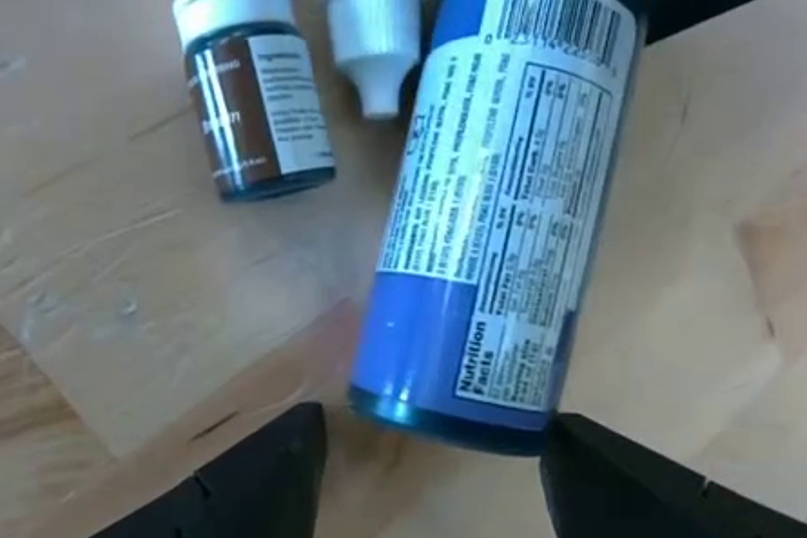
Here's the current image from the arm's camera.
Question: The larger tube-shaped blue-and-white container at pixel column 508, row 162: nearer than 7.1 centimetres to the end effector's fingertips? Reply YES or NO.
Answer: YES

